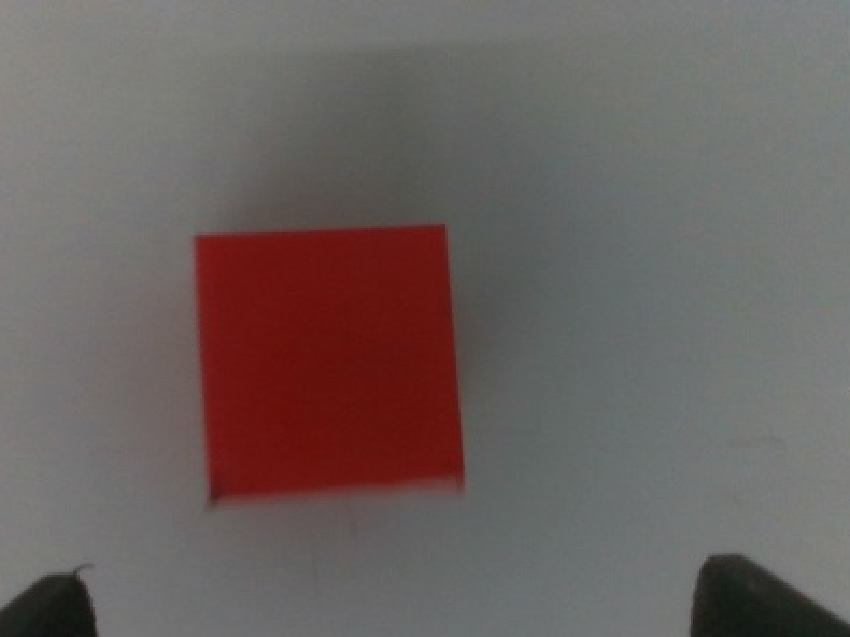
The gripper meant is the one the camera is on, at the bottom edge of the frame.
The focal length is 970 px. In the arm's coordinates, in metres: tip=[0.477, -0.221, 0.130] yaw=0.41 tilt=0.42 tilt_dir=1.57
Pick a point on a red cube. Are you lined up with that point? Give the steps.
Red cube: at (326, 302)
Going straight down, the gripper lands at: (301, 515)
Gap right in the image ≈ 0.001 m
Gap up in the image ≈ 0.047 m
Image right, in the arm's axes = (cos(yaw), sin(yaw)) = (cos(0.41), sin(0.41)) = (0.917, 0.399)
Image up, in the arm's axes = (-sin(yaw), cos(yaw)) = (-0.399, 0.917)
Move = gap right × image right + gap up × image up = 0.001 × (0.917, 0.399) + 0.047 × (-0.399, 0.917) = (-0.018, 0.043) m
New position = tip + move = (0.477, -0.221) + (-0.018, 0.043) = (0.459, -0.178) m
Distance to move = √((-0.018)² + 0.043²) = 0.047 m
Lined up (within 0.02 m)? 0.047 ≥ 0.02, so no
